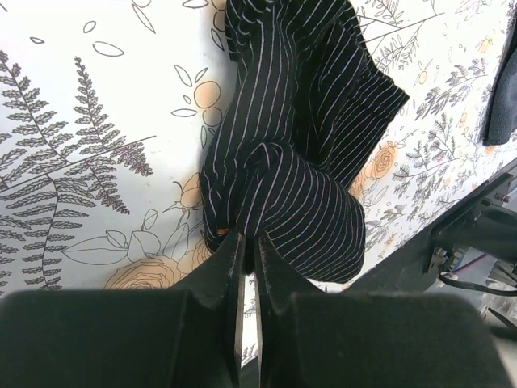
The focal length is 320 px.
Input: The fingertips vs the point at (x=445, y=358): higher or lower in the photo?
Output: higher
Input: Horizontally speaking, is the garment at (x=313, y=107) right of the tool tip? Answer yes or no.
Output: yes
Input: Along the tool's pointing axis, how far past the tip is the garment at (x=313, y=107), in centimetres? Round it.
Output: 4
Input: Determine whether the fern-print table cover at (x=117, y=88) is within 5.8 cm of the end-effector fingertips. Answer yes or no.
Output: no
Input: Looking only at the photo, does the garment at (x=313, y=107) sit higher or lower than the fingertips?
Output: higher
